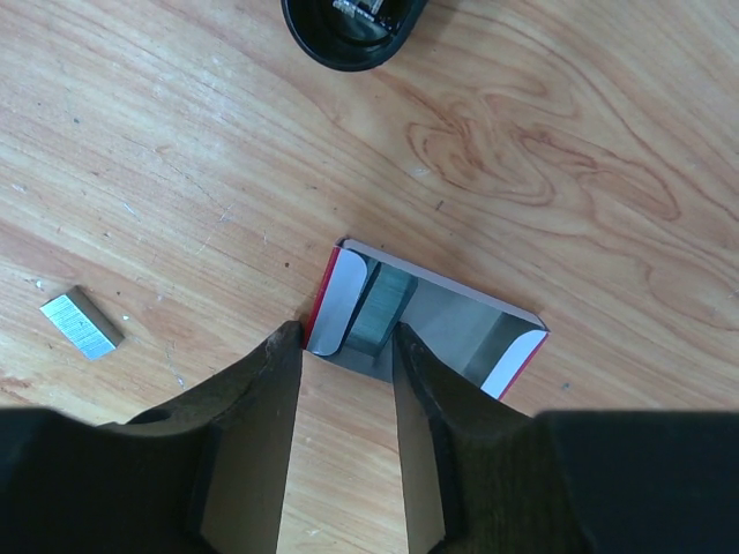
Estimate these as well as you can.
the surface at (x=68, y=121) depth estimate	0.124 m
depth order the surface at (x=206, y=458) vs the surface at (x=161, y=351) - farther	the surface at (x=161, y=351)
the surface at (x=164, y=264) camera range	0.144 m
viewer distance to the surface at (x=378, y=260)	0.137 m
